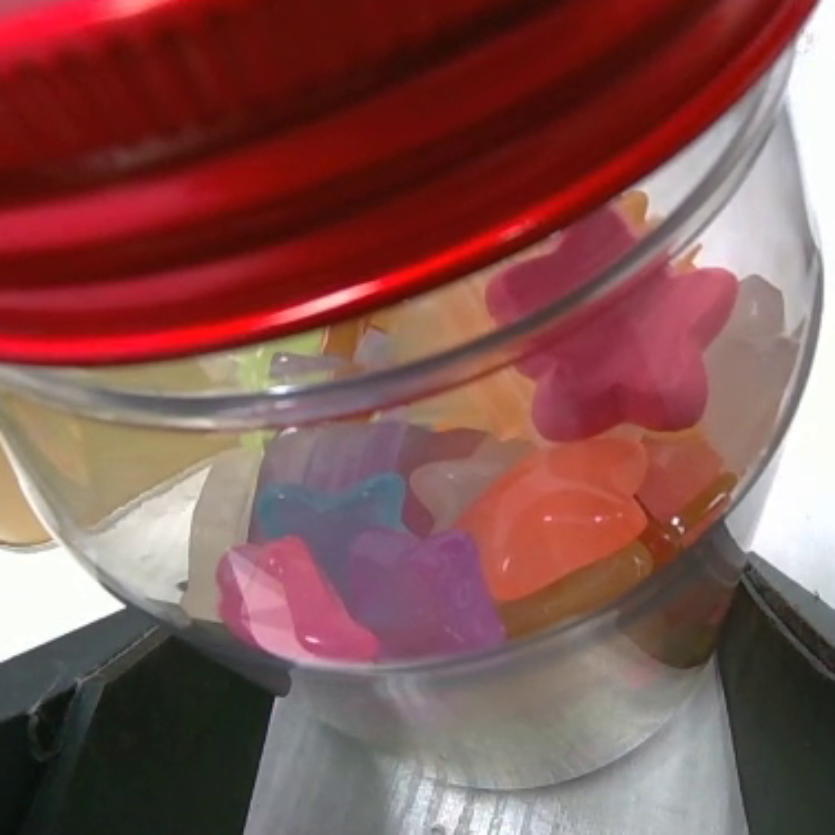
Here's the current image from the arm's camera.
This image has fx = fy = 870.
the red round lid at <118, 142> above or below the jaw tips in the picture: above
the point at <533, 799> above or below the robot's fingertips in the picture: below
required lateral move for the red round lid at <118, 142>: left
